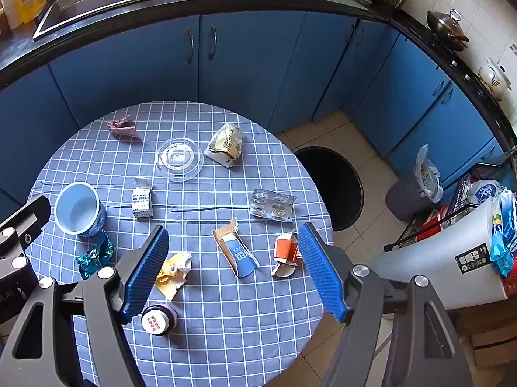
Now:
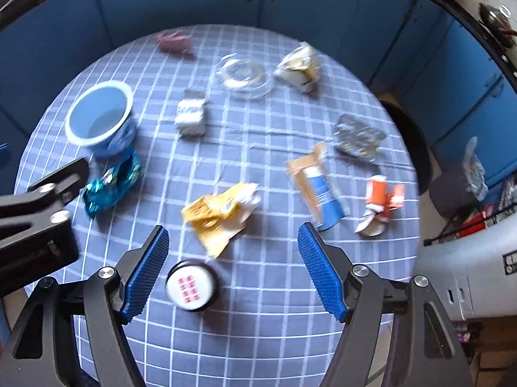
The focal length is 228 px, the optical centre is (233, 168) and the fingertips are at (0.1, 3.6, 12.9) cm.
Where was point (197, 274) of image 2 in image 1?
[157, 314]
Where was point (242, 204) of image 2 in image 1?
[180, 269]
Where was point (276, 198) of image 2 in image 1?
[207, 258]
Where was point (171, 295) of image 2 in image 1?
[144, 327]
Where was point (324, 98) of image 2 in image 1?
[246, 168]
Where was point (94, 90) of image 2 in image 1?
[69, 187]
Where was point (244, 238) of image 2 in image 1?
[188, 287]
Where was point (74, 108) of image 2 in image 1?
[57, 202]
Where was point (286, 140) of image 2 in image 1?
[214, 212]
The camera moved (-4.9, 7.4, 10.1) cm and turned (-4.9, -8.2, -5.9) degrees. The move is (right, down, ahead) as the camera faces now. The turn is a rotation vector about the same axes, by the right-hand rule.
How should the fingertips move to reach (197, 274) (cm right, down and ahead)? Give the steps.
In image 1: (157, 314)
Lens distortion: too large to triangulate
Depth ≈ 13.8 cm
Right of the camera ≈ -2.4 cm
Down from the camera ≈ 7.1 cm
Offset = (right, down, depth) - fingertips = (-2.4, 7.1, 13.8) - (0.1, 3.6, 12.9) = (-2.5, 3.5, 0.9) cm
Between the fingers? no
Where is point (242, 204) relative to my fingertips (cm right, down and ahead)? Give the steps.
In image 1: (180, 269)
Lens distortion: too large to triangulate
Depth ≈ 19.0 cm
Right of the camera = (x - centre x) · depth / focal length = (242 - 233) · 19.0 / 228 = 0.8 cm
Down from the camera = (y - centre y) · depth / focal length = (204 - 168) · 19.0 / 228 = 3.0 cm
Offset = (right, down, depth) - fingertips = (0.8, 3.0, 19.0) - (0.1, 3.6, 12.9) = (0.7, -0.6, 6.1) cm
Between the fingers? no
